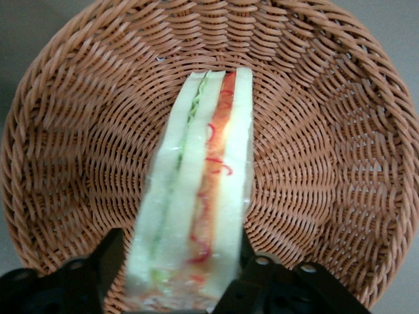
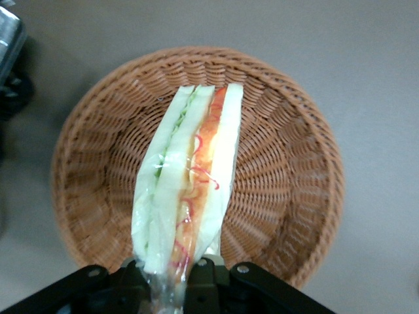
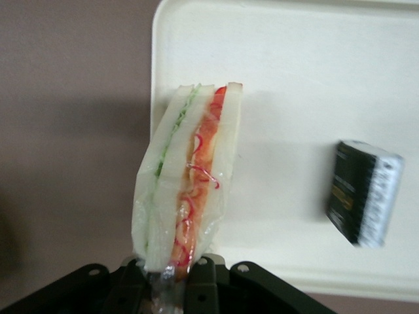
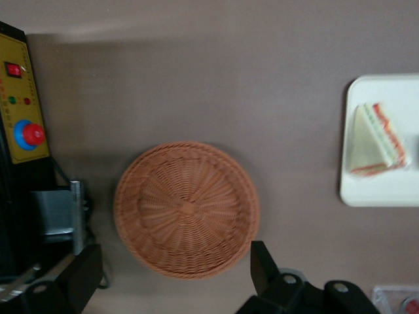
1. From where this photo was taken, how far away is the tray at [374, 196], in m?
0.540
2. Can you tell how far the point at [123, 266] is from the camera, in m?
0.599
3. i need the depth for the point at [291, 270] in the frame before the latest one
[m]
0.266
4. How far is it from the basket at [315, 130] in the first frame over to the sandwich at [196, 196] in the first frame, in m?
0.125
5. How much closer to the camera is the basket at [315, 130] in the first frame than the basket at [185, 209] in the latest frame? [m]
0.347
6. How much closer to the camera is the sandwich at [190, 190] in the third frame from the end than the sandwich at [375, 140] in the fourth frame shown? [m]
0.347
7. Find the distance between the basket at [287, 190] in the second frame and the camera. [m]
0.295
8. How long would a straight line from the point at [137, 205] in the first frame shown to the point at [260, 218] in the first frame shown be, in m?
0.107
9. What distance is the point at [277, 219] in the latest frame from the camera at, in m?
0.561
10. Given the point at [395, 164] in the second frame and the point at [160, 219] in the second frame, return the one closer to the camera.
point at [160, 219] in the second frame
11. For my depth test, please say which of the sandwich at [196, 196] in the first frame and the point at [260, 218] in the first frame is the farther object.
point at [260, 218] in the first frame
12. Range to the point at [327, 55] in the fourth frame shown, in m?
0.498
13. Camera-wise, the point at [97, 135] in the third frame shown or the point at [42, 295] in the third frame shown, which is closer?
point at [42, 295] in the third frame shown
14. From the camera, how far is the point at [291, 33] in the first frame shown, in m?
0.172
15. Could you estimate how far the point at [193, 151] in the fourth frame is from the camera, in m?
0.504
